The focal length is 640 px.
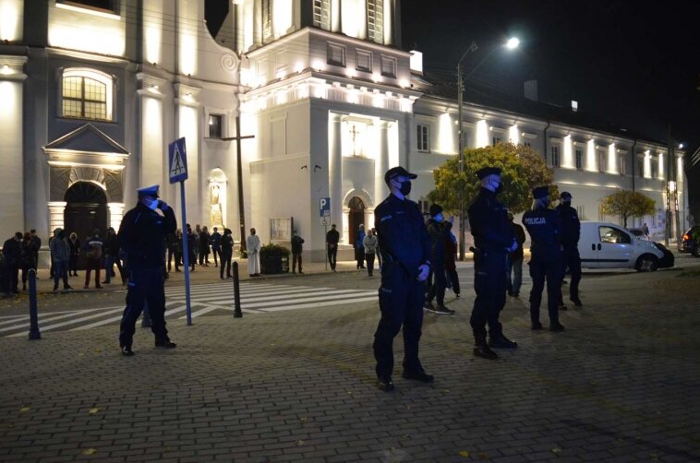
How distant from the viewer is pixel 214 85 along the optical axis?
33.5 m

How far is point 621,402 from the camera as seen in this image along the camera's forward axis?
18.1ft

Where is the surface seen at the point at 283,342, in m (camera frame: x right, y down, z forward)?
(-0.89, 1.50, 8.56)

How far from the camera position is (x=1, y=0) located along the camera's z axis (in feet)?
86.3

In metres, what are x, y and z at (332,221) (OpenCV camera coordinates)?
(-0.86, -0.49, 32.03)

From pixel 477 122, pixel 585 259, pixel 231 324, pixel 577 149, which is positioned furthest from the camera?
pixel 577 149

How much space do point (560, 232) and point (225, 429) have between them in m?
5.90

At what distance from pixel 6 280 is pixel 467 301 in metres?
12.7

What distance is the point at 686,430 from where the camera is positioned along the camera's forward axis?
15.8 ft

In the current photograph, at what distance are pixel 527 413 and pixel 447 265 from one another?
23.8 feet

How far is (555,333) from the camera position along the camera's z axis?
8879 mm

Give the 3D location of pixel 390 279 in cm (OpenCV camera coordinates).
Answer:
(37, 45, 591)

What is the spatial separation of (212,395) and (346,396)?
1.22m

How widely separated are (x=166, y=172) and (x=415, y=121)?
15681mm

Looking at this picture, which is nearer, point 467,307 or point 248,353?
point 248,353

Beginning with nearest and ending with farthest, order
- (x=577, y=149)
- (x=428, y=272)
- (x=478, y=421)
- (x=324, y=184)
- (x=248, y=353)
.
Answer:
(x=478, y=421), (x=428, y=272), (x=248, y=353), (x=324, y=184), (x=577, y=149)

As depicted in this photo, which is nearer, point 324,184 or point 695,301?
point 695,301

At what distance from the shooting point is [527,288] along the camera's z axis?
16263 mm

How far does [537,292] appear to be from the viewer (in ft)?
29.6

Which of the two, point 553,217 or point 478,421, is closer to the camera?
point 478,421

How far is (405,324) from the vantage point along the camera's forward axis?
20.1 feet

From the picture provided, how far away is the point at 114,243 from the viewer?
63.5 ft

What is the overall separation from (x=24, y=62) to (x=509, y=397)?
1065 inches
